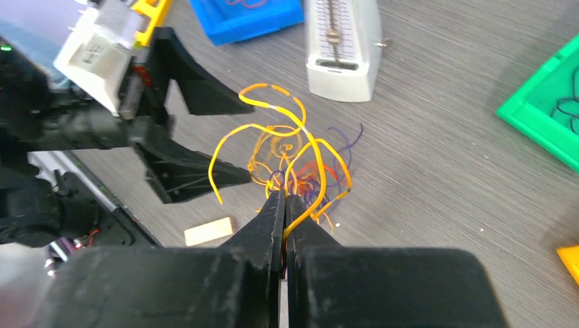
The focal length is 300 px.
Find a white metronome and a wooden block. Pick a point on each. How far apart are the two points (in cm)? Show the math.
White metronome: at (343, 20), depth: about 30.4 cm
Wooden block: at (218, 229), depth: about 42.9 cm
Difference in the image plane: about 29.1 cm
Depth difference = 42.9 - 30.4 = 12.5 cm
Distance = sqrt(difference in the image plane^2 + depth difference^2) = sqrt(29.1^2 + 12.5^2) = 31.7 cm
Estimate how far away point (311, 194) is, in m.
0.414
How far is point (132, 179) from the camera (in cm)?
49.9
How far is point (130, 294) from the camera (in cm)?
3.1
